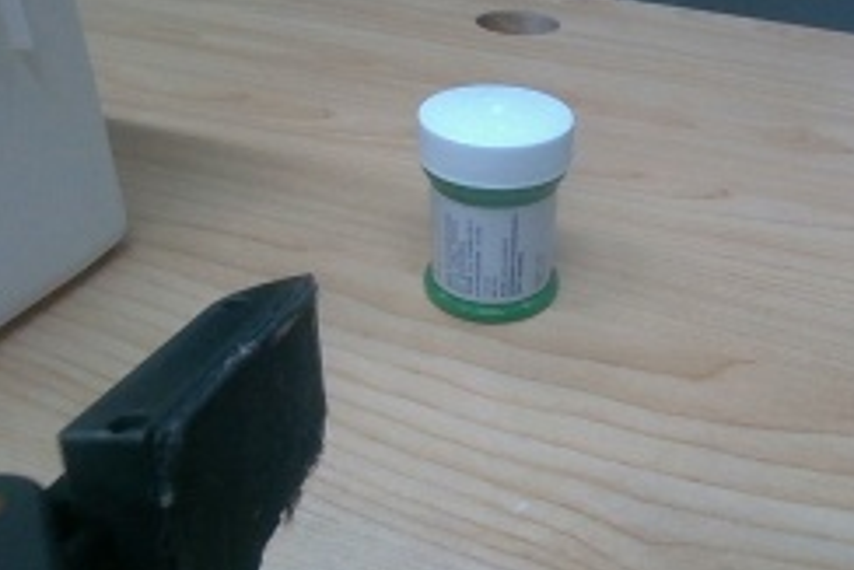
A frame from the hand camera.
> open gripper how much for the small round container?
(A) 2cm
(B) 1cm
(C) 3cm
C
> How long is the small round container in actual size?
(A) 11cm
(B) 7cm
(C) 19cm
B
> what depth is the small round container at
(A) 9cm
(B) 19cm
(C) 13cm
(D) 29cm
B
